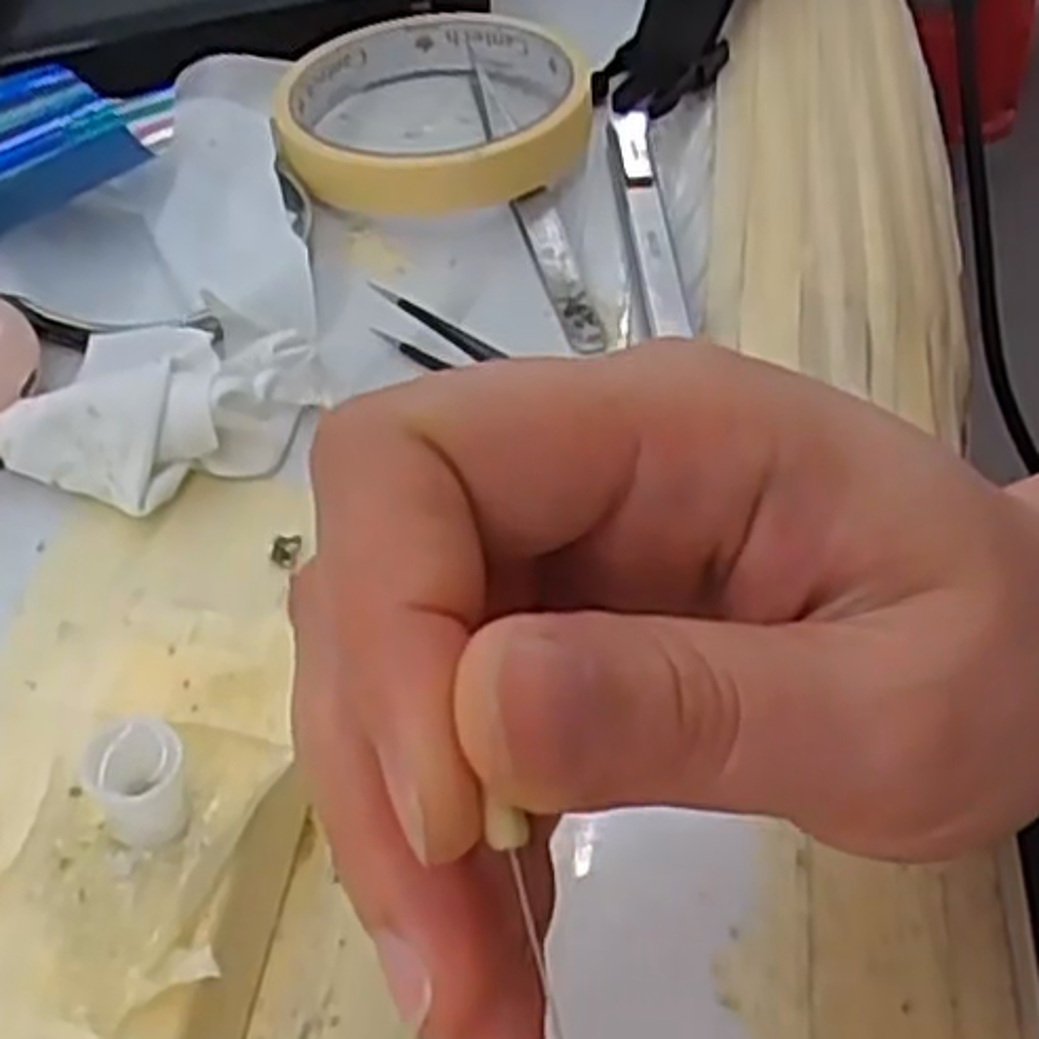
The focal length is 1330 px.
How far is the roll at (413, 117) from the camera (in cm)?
37.5
